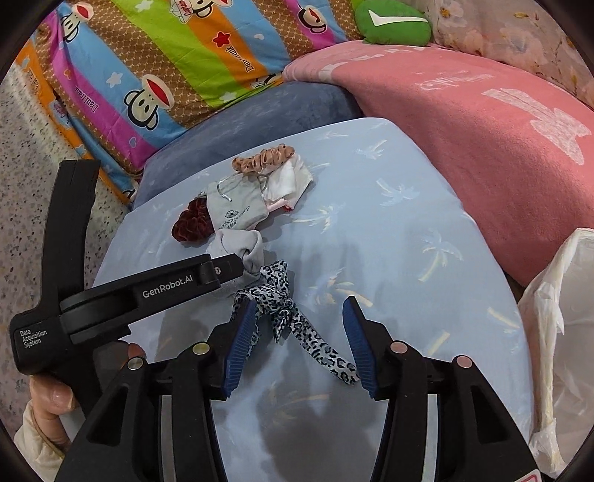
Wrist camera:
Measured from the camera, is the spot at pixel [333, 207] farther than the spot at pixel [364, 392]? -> Yes
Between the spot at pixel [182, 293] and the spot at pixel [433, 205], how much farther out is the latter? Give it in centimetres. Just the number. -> 8.6
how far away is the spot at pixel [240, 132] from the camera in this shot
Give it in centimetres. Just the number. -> 53.7
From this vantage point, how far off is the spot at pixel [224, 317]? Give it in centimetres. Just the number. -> 20.0
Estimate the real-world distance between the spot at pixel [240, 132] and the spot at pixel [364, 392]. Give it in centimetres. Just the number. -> 60.7
